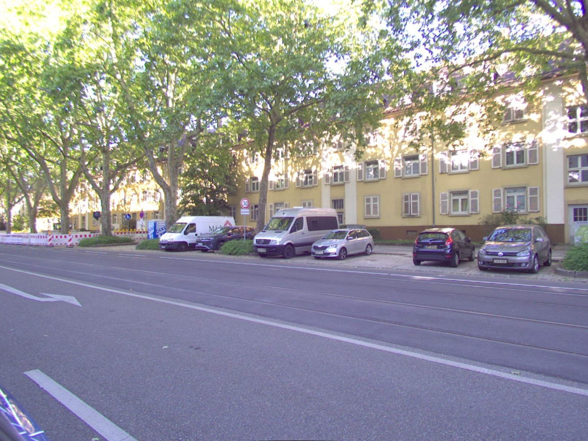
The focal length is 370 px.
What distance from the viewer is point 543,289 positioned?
26.7 feet

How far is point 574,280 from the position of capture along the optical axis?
419 inches

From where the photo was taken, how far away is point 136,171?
5340cm

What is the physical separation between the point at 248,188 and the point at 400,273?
29.0 m

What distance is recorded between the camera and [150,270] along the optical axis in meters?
13.0

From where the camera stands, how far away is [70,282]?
10.4m

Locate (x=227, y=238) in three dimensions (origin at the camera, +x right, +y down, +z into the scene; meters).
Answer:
(-4.26, 1.13, 23.51)

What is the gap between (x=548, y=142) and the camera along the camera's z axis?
22421 millimetres

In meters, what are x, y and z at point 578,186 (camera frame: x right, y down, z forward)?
(16.82, -1.94, 21.47)

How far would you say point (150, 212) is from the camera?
51052 mm

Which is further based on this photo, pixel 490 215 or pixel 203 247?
pixel 490 215

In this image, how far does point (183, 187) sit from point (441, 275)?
111 feet

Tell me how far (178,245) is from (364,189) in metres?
15.5

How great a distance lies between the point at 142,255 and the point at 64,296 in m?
14.3

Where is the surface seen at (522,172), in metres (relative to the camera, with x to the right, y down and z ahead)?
(14.69, -2.97, 23.43)

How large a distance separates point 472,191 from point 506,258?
1481cm

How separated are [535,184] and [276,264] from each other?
17890mm

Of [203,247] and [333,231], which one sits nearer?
[333,231]

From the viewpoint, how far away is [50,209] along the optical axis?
6711 centimetres

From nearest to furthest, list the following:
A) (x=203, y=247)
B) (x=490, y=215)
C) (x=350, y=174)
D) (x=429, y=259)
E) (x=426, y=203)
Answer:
(x=429, y=259) → (x=203, y=247) → (x=490, y=215) → (x=426, y=203) → (x=350, y=174)

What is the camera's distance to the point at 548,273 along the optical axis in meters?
11.8

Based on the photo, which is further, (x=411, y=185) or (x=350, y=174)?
(x=350, y=174)

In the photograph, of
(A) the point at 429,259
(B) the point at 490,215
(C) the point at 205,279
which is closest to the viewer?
(C) the point at 205,279
